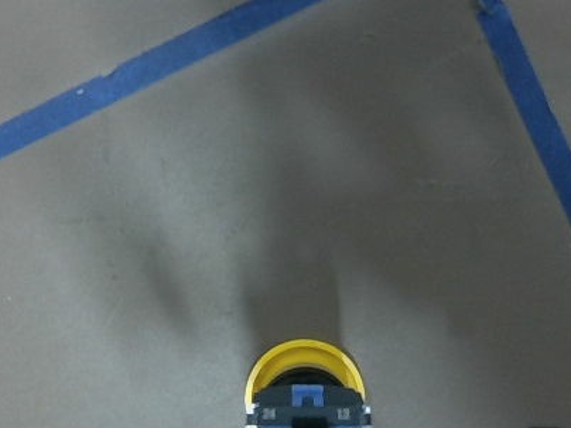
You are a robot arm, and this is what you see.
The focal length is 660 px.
Q: Distance between pixel [9, 65] and pixel [174, 43] please
(in centimetres) Answer in JSON.
A: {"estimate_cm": 5.4}
Q: I'm wondering how far pixel [561, 425] is from pixel [481, 424]. (in centimetres) Answer in JSON.
A: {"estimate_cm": 2.7}
Q: How far does the camera sit from pixel [174, 43]? (in centimetres) Answer in JSON.
A: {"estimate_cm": 21.2}
Q: distance camera pixel [150, 262]
(in centimetres) Answer in JSON.
A: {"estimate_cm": 21.7}
Q: Pixel [481, 424] is how far from the camera? (in centimetres) Answer in JSON.
A: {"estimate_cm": 21.9}
